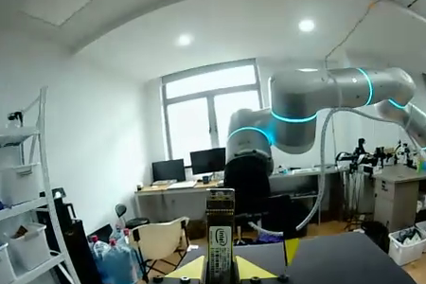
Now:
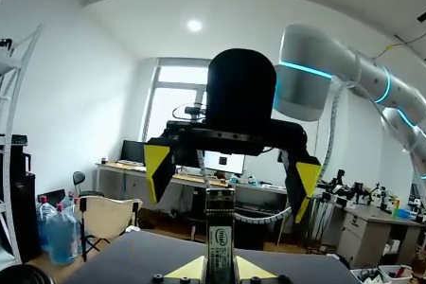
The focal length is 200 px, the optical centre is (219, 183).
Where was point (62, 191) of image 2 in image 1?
[109, 226]
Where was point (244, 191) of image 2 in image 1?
[277, 181]
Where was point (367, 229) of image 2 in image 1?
[396, 191]
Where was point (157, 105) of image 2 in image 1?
[173, 121]
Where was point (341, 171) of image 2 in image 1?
[361, 140]
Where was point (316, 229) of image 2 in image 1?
[351, 200]
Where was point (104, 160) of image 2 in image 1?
[139, 187]
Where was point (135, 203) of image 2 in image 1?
[182, 221]
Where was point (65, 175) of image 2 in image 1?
[107, 210]
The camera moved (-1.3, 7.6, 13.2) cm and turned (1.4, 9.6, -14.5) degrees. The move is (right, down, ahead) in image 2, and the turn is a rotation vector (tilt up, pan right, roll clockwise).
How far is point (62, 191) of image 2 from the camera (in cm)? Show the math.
Same point in image 1: (109, 226)
Lens distortion: too large to triangulate
Depth by eye ≈ 179.7 cm
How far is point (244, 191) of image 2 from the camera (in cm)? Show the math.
Same point in image 1: (277, 181)
Lens distortion: small
Corrected for the turn = (277, 181) rotated by (-1.4, -9.6, 14.5) degrees = (241, 196)
Parallax in y = 196 - 191 = 5 px, too small to triangulate
Depth by eye ≈ 281.8 cm
